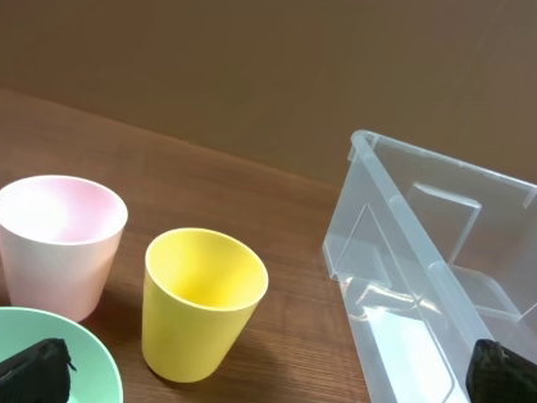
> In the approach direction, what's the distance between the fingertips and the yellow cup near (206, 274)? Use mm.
Around 179 mm.
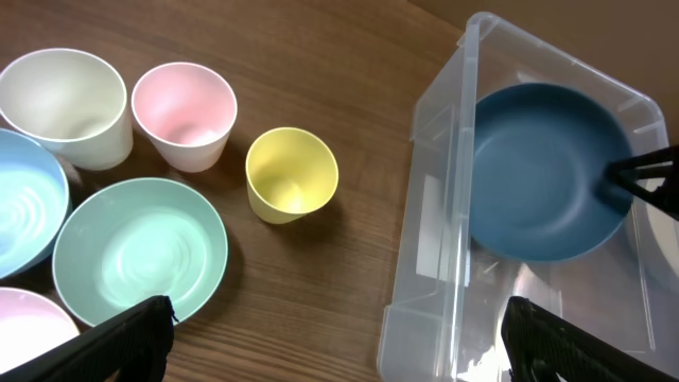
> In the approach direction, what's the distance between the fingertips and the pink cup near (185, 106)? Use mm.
Around 252 mm.
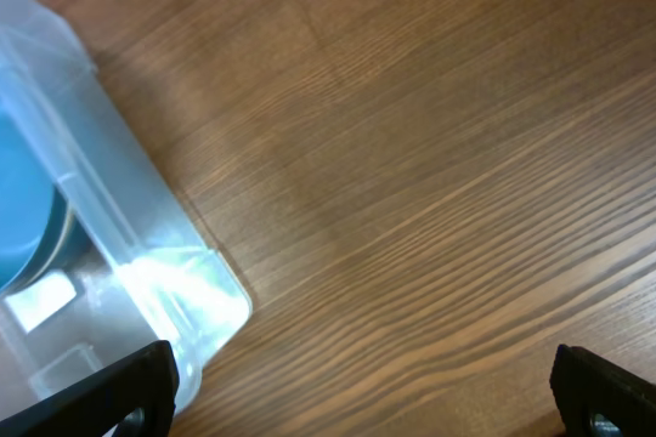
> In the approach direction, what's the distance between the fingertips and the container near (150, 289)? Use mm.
Around 124 mm.
